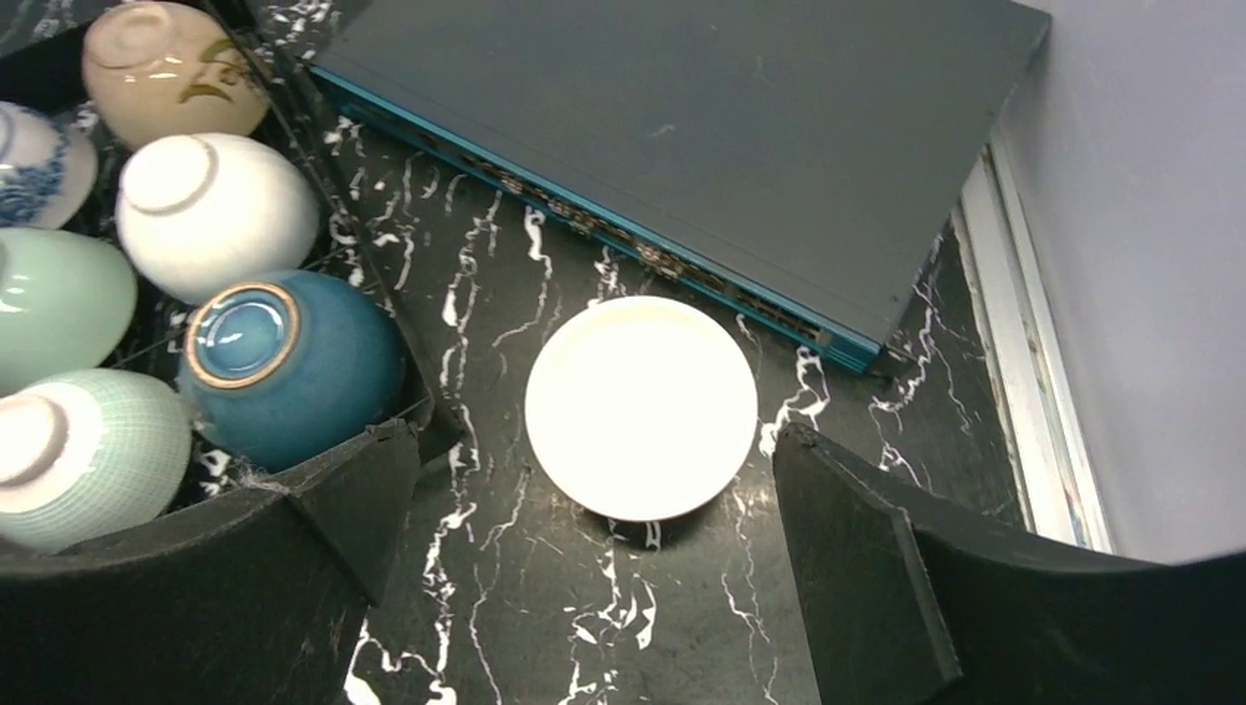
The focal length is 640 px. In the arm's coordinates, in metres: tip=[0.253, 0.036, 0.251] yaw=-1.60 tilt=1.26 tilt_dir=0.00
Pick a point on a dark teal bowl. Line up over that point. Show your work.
Dark teal bowl: pixel (291, 356)
Going straight down, the gripper lands at: (641, 544)
Gap right in the image ≈ -0.173 m
Gap up in the image ≈ 0.085 m
Image right, in the arm's axes = (cos(yaw), sin(yaw)) = (cos(-1.60), sin(-1.60)) = (-0.029, -1.000)
Image up, in the arm's axes = (-sin(yaw), cos(yaw)) = (1.000, -0.029)
Move = gap right × image right + gap up × image up = -0.173 × (-0.029, -1.000) + 0.085 × (1.000, -0.029) = (0.090, 0.171) m
Goal = tip + move = (0.253, 0.036) + (0.090, 0.171) = (0.343, 0.207) m
Distance to move = √(0.090² + 0.171²) = 0.193 m
Lined up already (within 0.02 m)? 0.193 ≥ 0.02, so no
